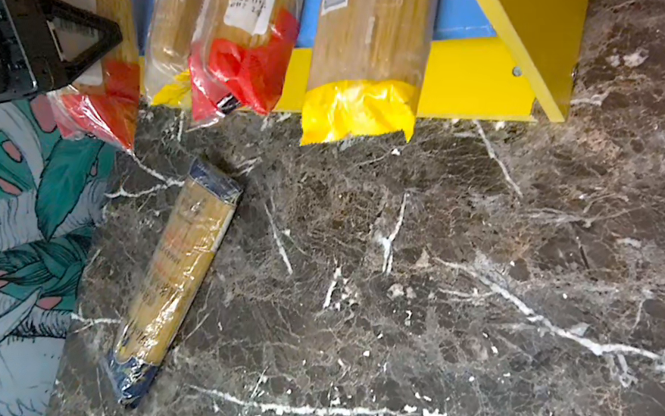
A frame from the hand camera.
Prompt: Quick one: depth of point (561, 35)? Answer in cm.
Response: 35.3

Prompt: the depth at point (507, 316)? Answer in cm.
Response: 38.5

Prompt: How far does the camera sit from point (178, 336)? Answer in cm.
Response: 60.3

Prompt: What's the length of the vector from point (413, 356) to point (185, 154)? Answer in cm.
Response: 39.2

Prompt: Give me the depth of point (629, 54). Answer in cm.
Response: 37.2

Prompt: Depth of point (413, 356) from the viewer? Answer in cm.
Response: 42.6

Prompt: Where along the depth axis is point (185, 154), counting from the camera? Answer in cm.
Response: 66.7

